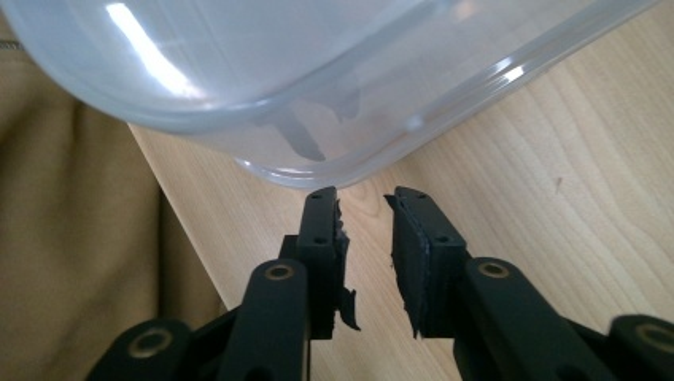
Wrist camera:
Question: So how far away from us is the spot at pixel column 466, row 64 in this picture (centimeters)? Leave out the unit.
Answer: 20.8

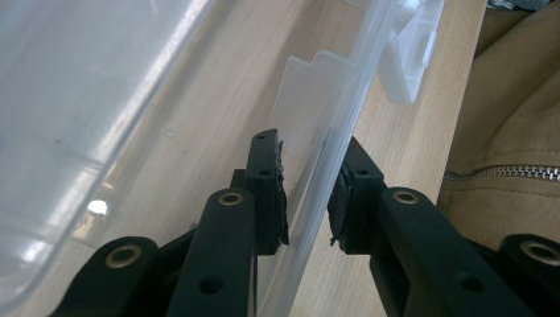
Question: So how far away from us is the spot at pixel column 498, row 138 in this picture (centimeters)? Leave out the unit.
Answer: 18.0

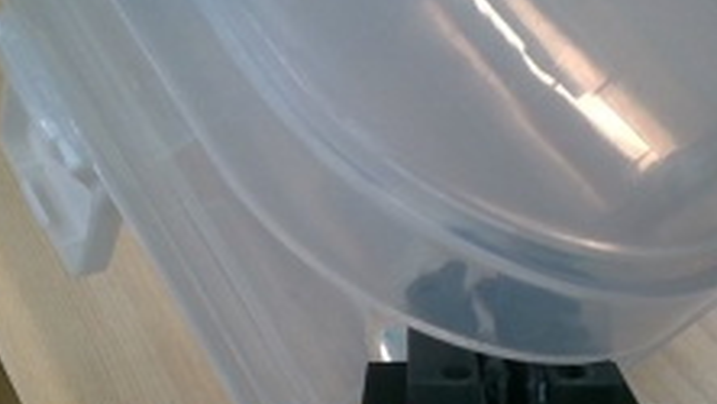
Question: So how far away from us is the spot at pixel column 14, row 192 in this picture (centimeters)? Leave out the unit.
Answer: 32.0

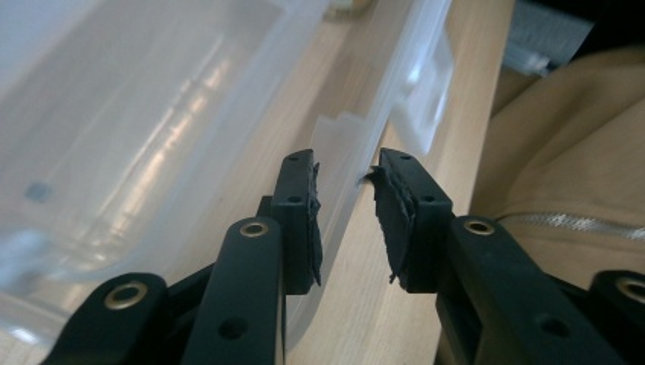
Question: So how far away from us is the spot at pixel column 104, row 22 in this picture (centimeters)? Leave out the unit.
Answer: 22.9

